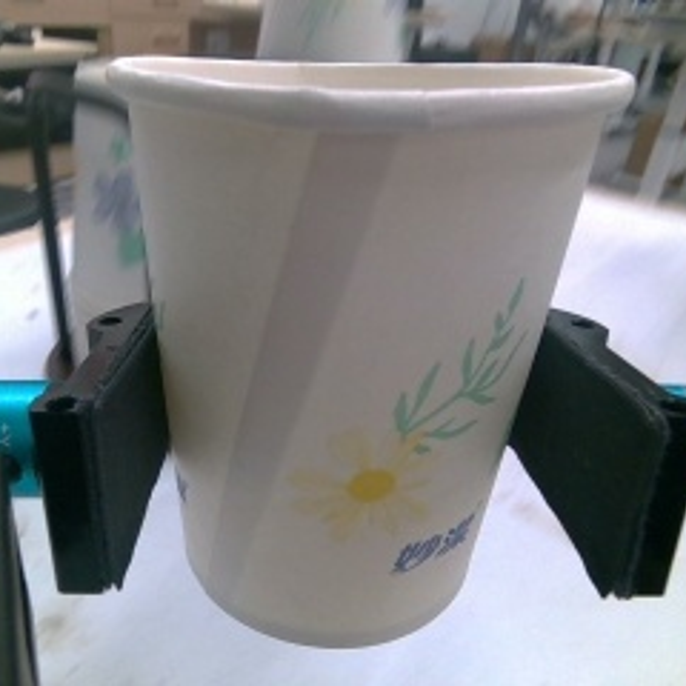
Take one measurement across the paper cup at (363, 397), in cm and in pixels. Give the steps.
Physical span: about 8.8 cm
Edges: (358, 645), (370, 68)
Span in pixels = sqrt((370 - 358)^2 + (645 - 68)^2) = 577 px
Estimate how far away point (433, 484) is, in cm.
8.1
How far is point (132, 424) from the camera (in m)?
0.084
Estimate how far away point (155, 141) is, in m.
0.071
